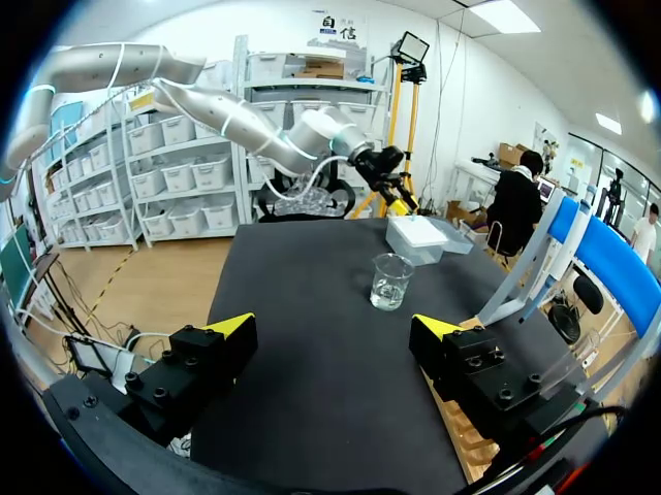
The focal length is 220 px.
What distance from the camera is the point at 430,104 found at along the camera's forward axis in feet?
6.302

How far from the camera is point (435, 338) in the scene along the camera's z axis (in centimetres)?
8.5

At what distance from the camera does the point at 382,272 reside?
0.324 m

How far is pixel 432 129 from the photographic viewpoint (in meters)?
2.074

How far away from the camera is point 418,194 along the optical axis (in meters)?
2.490

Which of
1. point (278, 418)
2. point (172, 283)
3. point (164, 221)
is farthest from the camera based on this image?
point (164, 221)

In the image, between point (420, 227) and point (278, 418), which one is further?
point (420, 227)

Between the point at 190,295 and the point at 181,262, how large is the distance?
0.455 metres

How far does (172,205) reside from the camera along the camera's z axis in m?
1.723

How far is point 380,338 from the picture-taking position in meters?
0.309

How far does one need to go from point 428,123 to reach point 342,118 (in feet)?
6.851

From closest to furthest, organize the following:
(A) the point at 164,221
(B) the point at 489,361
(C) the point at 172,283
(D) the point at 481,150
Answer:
(B) the point at 489,361, (C) the point at 172,283, (A) the point at 164,221, (D) the point at 481,150

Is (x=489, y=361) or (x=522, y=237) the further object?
(x=522, y=237)

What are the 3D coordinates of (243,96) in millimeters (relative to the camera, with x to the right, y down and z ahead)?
(-675, -1068, 1248)

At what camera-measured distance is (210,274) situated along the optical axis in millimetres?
1487

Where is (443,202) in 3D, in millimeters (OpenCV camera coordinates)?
(1443, -508, 2610)

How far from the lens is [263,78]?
1.214 m

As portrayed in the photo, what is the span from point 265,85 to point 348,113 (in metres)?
0.668

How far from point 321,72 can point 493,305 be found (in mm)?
1881

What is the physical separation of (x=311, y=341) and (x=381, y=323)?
11.8 centimetres

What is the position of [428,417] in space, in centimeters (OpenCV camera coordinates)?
(12.0, 22.7, 19.1)

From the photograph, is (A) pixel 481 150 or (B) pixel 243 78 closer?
(B) pixel 243 78

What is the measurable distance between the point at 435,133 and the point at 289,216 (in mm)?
1941
